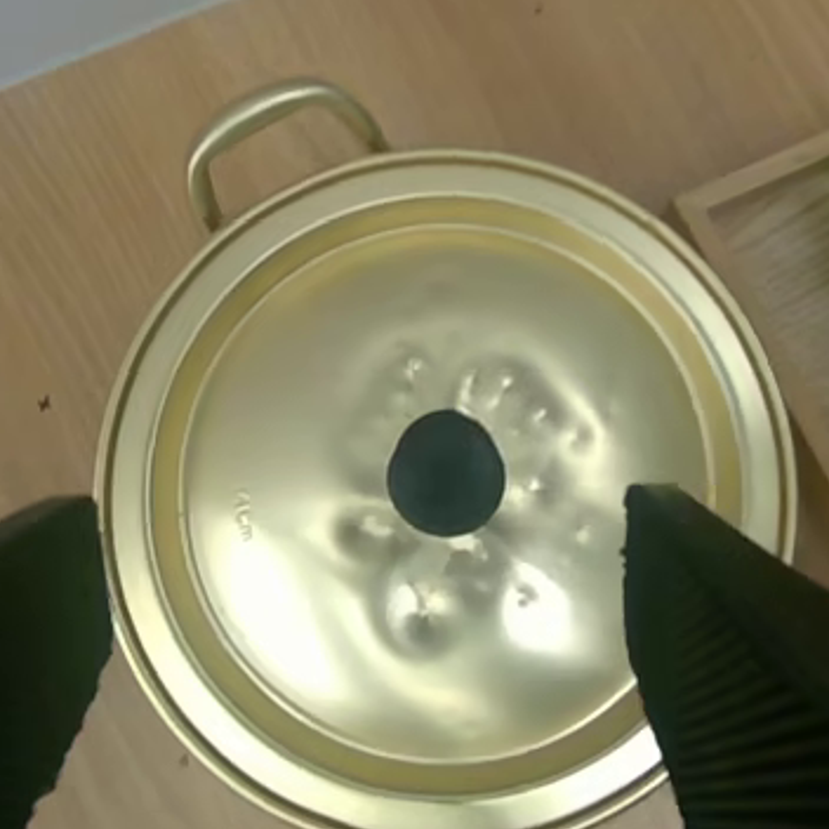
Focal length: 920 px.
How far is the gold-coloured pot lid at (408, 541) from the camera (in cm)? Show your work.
Real size: about 17.0 cm
Endpoints: (261, 801), (608, 191)
Size in pixels = sqrt((608 - 261)^2 + (801 - 191)^2) = 702 px
Depth = focal length * real size / size in pixels = 920 * 17.0 / 702 = 22.3 cm
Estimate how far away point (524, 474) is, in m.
0.223
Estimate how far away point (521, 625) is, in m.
0.216
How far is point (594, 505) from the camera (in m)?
0.224
